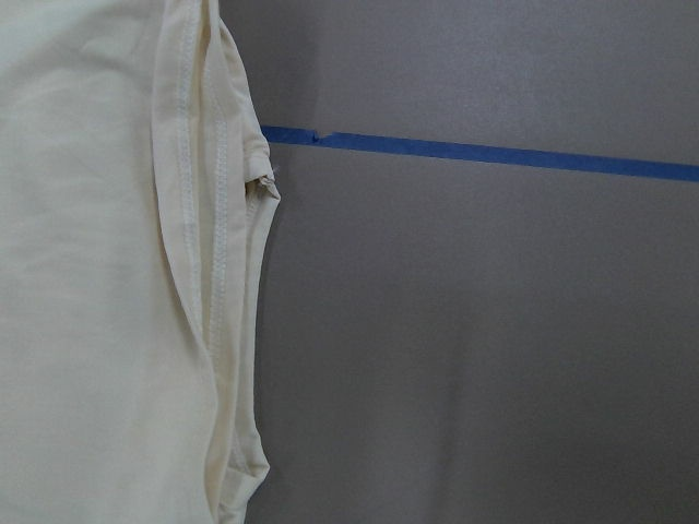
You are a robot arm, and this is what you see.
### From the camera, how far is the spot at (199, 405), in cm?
28.0 cm

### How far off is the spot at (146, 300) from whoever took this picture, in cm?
28.2 cm

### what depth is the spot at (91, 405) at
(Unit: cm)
27.5 cm

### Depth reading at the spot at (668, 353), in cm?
28.5 cm

